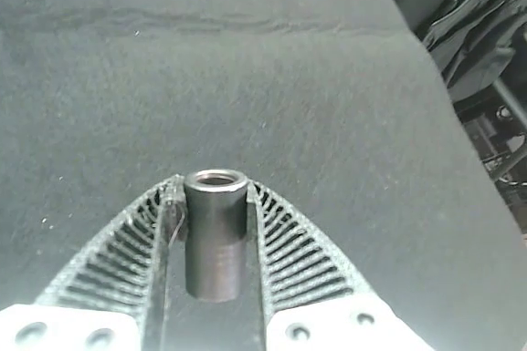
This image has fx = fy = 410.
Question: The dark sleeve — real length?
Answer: 42 mm

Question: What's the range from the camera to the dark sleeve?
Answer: 125 mm

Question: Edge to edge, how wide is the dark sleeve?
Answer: 18 mm

